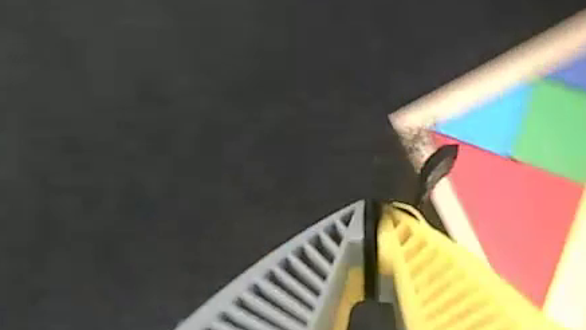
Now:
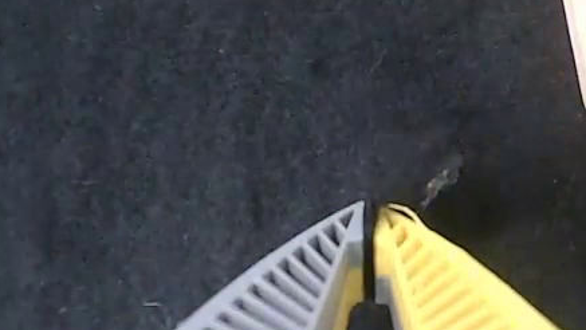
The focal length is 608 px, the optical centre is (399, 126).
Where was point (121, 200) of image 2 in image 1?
out of view
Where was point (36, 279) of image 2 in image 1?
out of view
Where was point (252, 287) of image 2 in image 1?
on the gripper
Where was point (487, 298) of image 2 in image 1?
on the gripper
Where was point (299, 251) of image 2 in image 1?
on the gripper
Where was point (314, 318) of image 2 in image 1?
on the gripper
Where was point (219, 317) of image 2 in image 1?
on the gripper
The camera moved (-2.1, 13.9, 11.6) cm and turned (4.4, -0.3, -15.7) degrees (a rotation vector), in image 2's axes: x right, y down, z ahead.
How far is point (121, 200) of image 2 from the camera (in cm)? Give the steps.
Match in image 1: out of view, so can't triangulate
Depth by eye ≈ 14.2 cm
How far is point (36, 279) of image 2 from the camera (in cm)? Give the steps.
Match in image 1: out of view, so can't triangulate
Depth by eye ≈ 14.2 cm
